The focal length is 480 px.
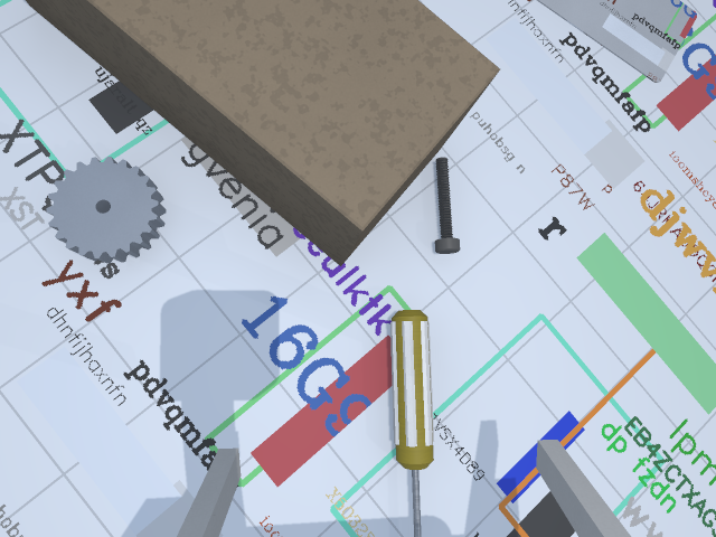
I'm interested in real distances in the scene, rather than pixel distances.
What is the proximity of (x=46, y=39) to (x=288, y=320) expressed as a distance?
0.17 metres

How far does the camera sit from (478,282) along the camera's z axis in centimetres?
22.7

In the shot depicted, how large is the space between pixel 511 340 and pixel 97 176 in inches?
7.76

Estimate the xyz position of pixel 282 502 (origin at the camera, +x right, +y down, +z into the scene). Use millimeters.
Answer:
(-32, 99, 200)

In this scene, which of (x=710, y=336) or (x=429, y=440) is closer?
(x=429, y=440)

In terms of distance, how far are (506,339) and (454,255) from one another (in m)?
0.05

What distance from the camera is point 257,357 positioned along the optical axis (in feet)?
0.68

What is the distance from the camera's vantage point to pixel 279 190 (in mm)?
181

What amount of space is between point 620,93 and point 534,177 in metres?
0.07

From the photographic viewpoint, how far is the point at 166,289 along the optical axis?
0.21 m

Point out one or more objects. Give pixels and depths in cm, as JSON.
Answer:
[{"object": "box", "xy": [294, 94], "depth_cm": 15.3}, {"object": "screwdriver", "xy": [412, 397], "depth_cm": 19.7}, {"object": "card", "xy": [632, 28], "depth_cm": 26.1}, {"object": "gear", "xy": [92, 203], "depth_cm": 19.7}, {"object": "bolt", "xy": [444, 210], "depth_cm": 22.2}]

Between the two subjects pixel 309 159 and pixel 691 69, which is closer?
pixel 309 159

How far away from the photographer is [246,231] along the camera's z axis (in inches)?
8.52

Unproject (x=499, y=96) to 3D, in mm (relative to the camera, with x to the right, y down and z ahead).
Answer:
(73, -88, 244)

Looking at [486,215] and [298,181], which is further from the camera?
[486,215]

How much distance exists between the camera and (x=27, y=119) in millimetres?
211

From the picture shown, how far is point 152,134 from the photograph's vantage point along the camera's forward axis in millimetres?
217

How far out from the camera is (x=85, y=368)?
198 millimetres
